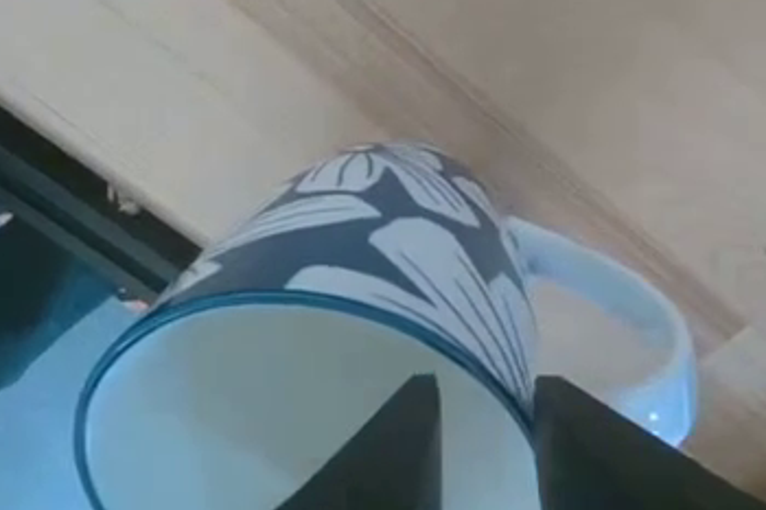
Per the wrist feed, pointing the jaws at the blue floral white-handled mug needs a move up.
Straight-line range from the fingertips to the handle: 42 millimeters.
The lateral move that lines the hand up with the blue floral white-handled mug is 22 millimeters to the left.
